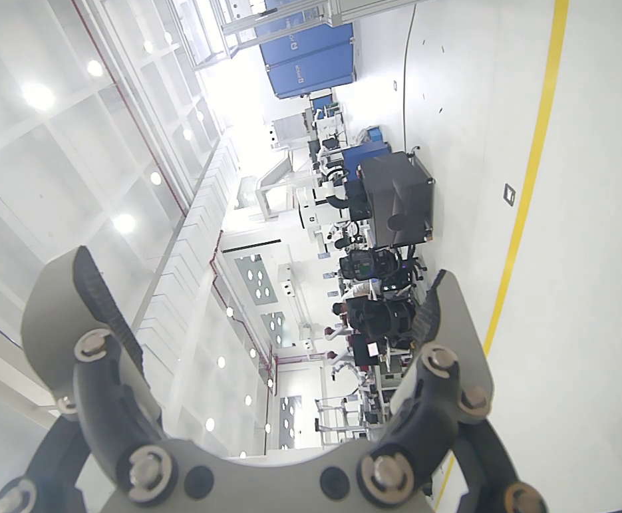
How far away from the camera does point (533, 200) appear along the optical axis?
5.200ft

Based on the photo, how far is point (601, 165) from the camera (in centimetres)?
113.1

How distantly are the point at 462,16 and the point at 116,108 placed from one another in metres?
5.332

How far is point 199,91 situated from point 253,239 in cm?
393.3

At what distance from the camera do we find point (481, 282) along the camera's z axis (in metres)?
2.376

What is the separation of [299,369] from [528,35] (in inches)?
311.90

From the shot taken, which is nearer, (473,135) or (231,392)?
(473,135)

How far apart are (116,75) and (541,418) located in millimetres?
6701

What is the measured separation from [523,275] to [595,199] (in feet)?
2.265

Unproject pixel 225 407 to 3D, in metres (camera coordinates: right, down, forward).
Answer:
(-1.719, 3.047, 6.154)

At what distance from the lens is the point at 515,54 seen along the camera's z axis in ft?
4.868

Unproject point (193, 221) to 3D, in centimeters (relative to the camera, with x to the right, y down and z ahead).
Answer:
(-227.3, -68.8, 592.3)

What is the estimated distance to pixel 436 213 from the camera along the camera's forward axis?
314.9 centimetres

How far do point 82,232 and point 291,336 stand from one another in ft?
18.433

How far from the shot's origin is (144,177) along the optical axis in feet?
17.934

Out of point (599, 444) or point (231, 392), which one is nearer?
point (599, 444)

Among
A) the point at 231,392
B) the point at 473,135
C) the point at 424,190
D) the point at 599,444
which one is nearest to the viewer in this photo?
the point at 599,444

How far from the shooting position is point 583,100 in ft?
3.731

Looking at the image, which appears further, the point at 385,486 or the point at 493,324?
the point at 493,324

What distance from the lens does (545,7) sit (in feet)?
3.970

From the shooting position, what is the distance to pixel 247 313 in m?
7.805

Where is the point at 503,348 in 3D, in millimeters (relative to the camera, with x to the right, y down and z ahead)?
(1230, 587, 2112)

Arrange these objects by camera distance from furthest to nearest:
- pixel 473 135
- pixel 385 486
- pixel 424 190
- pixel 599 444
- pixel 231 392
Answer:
pixel 231 392
pixel 424 190
pixel 473 135
pixel 599 444
pixel 385 486
